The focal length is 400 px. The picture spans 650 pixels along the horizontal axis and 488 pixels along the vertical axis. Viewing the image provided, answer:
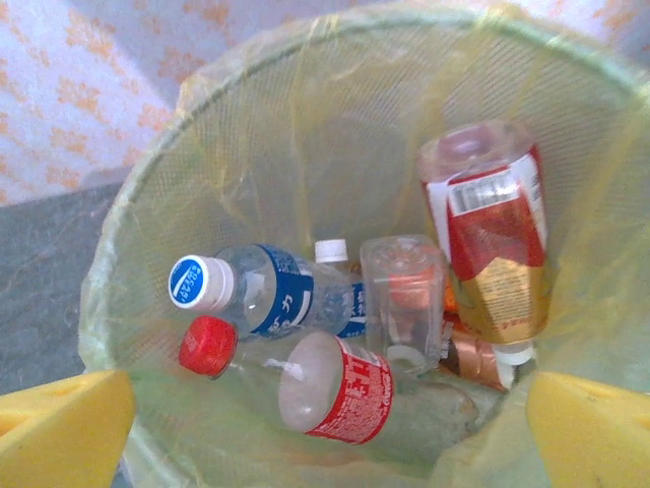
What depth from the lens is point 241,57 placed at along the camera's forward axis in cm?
23.2

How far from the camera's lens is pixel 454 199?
8.63 inches

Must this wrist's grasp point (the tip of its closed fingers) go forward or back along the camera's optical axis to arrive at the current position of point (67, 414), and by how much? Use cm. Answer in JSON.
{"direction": "back", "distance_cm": 2.2}

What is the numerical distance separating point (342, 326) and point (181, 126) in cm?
20.3

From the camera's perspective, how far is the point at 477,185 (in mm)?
214

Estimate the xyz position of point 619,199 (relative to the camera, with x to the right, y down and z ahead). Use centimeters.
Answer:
(13.6, -1.9, 18.4)

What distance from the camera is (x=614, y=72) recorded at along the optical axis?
0.17 m

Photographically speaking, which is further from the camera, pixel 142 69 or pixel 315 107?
pixel 142 69

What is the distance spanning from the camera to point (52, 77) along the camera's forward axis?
47.1cm

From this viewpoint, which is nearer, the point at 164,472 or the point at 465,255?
the point at 164,472

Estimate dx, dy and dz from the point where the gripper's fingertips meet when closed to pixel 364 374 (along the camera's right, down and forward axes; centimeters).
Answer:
(2.1, 4.8, 15.4)

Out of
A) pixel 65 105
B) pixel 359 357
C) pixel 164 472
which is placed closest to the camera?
pixel 164 472

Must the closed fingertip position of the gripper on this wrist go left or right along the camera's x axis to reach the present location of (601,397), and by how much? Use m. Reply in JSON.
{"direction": "right", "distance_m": 0.053}

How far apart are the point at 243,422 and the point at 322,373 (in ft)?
0.17

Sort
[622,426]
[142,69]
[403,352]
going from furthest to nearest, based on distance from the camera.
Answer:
1. [142,69]
2. [403,352]
3. [622,426]

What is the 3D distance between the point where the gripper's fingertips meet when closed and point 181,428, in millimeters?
103

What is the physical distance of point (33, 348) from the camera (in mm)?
526

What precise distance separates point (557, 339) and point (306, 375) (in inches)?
6.32

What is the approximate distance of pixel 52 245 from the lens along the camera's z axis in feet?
2.00

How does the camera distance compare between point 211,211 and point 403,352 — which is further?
point 403,352

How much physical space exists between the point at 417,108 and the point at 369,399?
0.19 m

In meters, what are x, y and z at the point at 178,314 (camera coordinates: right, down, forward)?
(-0.086, 0.042, 0.225)

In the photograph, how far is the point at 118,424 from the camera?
88 millimetres

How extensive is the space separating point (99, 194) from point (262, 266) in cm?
52.1

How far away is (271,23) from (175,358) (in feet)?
1.21

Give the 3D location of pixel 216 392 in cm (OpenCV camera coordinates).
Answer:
(-5.9, 8.0, 20.9)

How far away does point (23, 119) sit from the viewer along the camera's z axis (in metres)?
0.52
